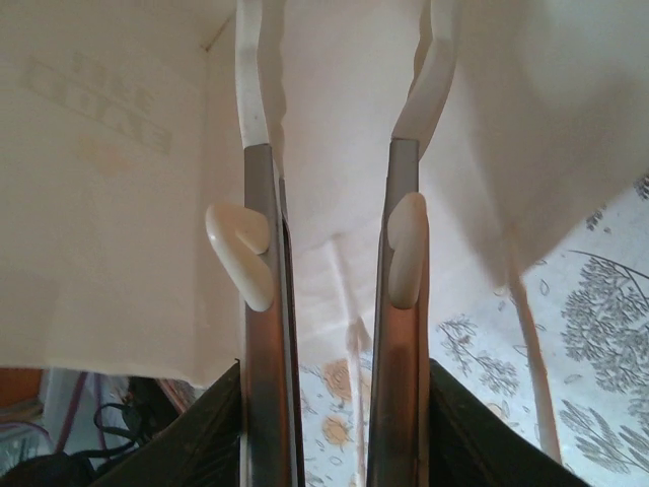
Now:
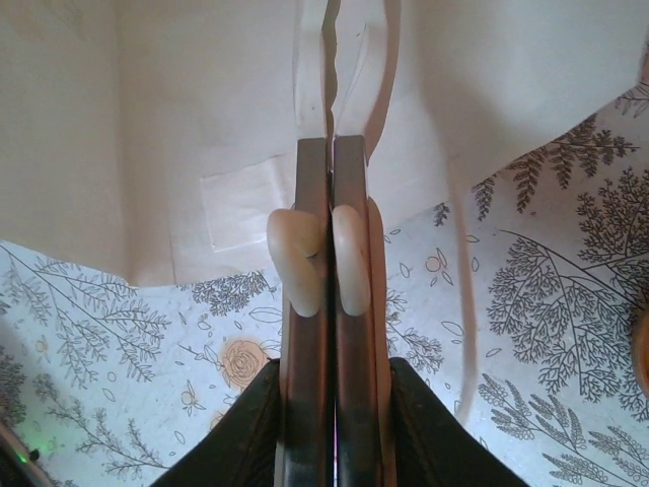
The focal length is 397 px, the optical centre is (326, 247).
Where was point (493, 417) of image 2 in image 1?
[578, 445]
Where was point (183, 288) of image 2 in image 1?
hidden
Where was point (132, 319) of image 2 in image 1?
hidden
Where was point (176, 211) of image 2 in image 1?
hidden
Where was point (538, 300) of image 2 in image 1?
[621, 325]
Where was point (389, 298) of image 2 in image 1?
[459, 322]
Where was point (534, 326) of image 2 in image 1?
[619, 353]
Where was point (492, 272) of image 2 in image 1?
[564, 295]
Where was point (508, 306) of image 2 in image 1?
[585, 331]
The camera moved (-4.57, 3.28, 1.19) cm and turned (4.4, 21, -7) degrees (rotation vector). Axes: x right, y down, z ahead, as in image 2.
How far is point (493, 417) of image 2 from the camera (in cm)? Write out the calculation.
In image 1: (578, 445)
Lens distortion: small
With the camera's turn undone = (578, 445) rotated by (-4.4, -21, 7) degrees = (388, 473)
Parallax in x = 388 - 493 = -105 px
Pixels from centre = 388 - 326 = 62 px
Depth = (focal length * move right - pixels from centre * move ahead) / parallax = (397 * (-4.57) - 62 * 1.19) / (-105) = (-1814.29 - 73.78) / (-105) = -1888.07 / (-105) = 18.0 cm
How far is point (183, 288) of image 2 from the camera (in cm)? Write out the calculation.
In image 1: hidden, so can't triangulate
Depth ~ 23.4 cm
